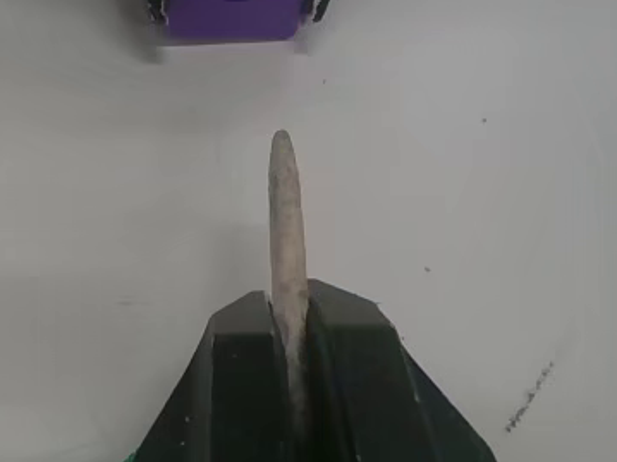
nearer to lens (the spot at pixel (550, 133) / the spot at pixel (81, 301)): The spot at pixel (81, 301)
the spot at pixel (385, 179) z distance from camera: 13 centimetres
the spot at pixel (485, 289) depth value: 12 centimetres
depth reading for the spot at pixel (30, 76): 13 centimetres
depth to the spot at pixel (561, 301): 12 centimetres
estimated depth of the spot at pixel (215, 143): 13 centimetres
